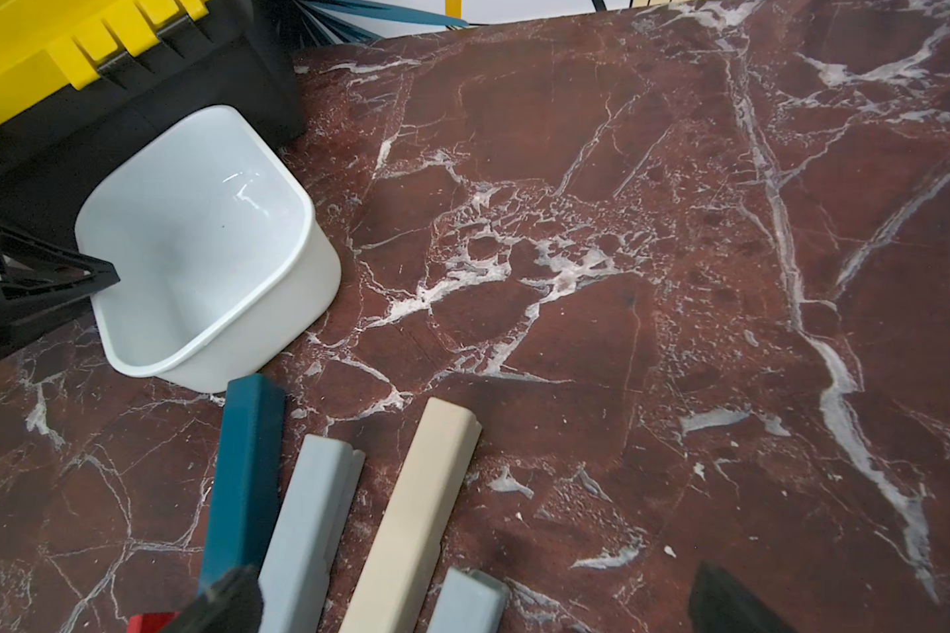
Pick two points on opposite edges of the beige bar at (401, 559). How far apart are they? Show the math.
Physical size ≈ 3.2 cm
Opposite edges: (371, 548), (431, 571)
Size in the image = √((431 - 371)² + (571 - 548)²) = 64 px
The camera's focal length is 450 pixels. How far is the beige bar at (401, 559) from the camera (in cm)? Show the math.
Depth = focal length · physical size / size in the image = 450 · 3.2 / 64 = 22.5 cm
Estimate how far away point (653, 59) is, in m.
0.36
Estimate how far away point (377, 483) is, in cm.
27.6
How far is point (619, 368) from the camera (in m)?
0.26
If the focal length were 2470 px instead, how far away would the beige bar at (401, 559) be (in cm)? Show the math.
Depth = focal length · physical size / size in the image = 2470 · 3.2 / 64 = 123.5 cm
